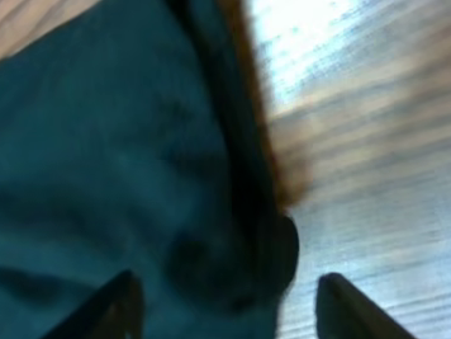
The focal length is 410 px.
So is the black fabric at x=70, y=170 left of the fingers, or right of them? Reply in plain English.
For alignment with the black fabric at x=70, y=170, the direction of travel is left.

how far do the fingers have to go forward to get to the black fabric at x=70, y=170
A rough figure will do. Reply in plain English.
The forward offset of the black fabric at x=70, y=170 from the gripper's fingertips along the gripper's pointing direction is 9 centimeters.

